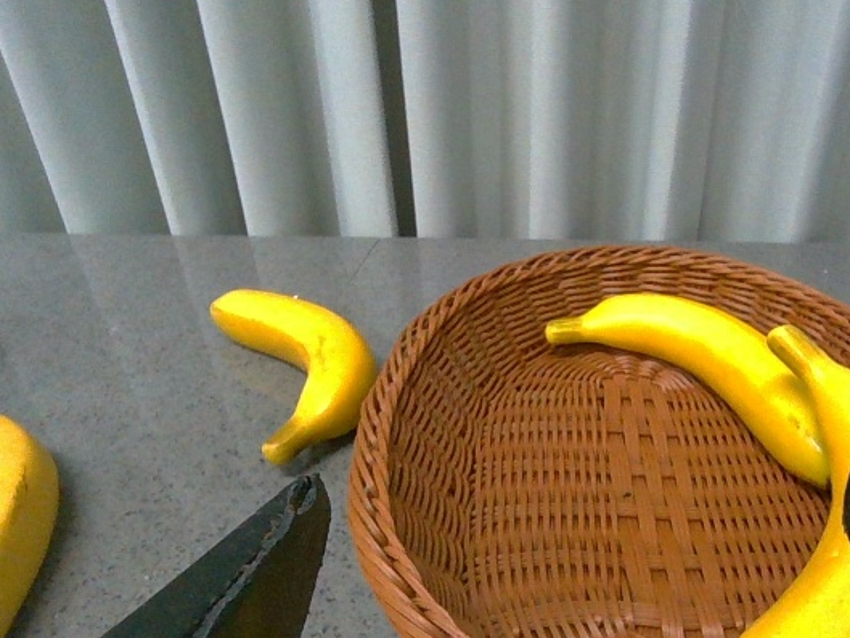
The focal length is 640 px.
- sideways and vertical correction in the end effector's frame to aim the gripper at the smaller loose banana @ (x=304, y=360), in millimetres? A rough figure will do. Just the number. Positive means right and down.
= -137, 133
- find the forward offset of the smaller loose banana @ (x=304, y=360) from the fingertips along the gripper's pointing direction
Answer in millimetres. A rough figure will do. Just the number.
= 254
